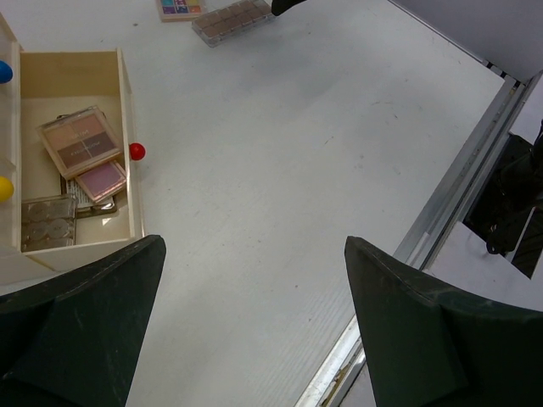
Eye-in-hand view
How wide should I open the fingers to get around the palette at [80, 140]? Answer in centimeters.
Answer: roughly 6.7 cm
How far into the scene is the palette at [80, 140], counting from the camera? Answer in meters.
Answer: roughly 0.355 m
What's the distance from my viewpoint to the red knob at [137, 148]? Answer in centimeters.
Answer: roughly 35.5 cm
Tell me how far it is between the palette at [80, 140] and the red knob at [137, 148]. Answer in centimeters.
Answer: roughly 6.3 cm
